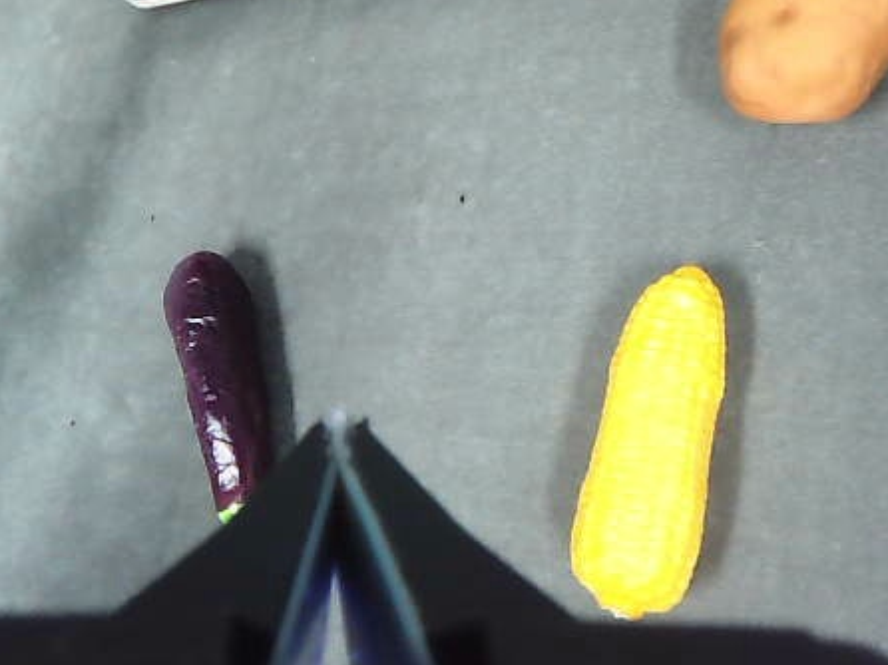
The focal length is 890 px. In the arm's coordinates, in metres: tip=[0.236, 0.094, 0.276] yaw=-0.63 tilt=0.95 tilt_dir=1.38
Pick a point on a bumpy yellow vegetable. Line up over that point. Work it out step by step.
Bumpy yellow vegetable: at (642, 500)
Going straight down, the gripper lands at: (676, 602)
Offset right in the image: about -0.004 m
Offset up in the image: about 0.033 m
Image right, in the arm's axes = (cos(yaw), sin(yaw)) = (cos(-0.63), sin(-0.63)) = (0.808, -0.589)
Image up, in the arm's axes = (-sin(yaw), cos(yaw)) = (0.589, 0.808)
Move = offset right * image right + offset up * image up = -0.004 * (0.808, -0.589) + 0.033 * (0.589, 0.808) = (0.016, 0.029) m
Goal = tip + move = (0.236, 0.094) + (0.016, 0.029) = (0.252, 0.123) m
Distance to move = sqrt(0.016^2 + 0.029^2) = 0.033 m
Lined up before the move (within 0.02 m)? 0.033 >= 0.02, so no
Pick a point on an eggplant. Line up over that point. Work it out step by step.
Eggplant: at (208, 305)
Going straight down, the gripper lands at: (676, 602)
Offset right in the image: about -0.211 m
Offset up in the image: about 0.152 m
Image right, in the arm's axes = (cos(yaw), sin(yaw)) = (cos(-0.63), sin(-0.63)) = (0.808, -0.589)
Image up, in the arm's axes = (-sin(yaw), cos(yaw)) = (0.589, 0.808)
Move = offset right * image right + offset up * image up = -0.211 * (0.808, -0.589) + 0.152 * (0.589, 0.808) = (-0.081, 0.247) m
Goal = tip + move = (0.236, 0.094) + (-0.081, 0.247) = (0.155, 0.341) m
Distance to move = sqrt((-0.081)^2 + 0.247^2) = 0.260 m
Lined up before the move (within 0.02 m)? 0.260 >= 0.02, so no
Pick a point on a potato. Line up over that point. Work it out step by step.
Potato: at (819, 20)
Going straight down, the gripper lands at: (676, 602)
Offset right in the image: about 0.087 m
Offset up in the image: about 0.195 m
Image right, in the arm's axes = (cos(yaw), sin(yaw)) = (cos(-0.63), sin(-0.63)) = (0.808, -0.589)
Image up, in the arm's axes = (-sin(yaw), cos(yaw)) = (0.589, 0.808)
Move = offset right * image right + offset up * image up = 0.087 * (0.808, -0.589) + 0.195 * (0.589, 0.808) = (0.185, 0.106) m
Goal = tip + move = (0.236, 0.094) + (0.185, 0.106) = (0.421, 0.200) m
Distance to move = sqrt(0.185^2 + 0.106^2) = 0.213 m
Lined up before the move (within 0.02 m)? 0.213 >= 0.02, so no
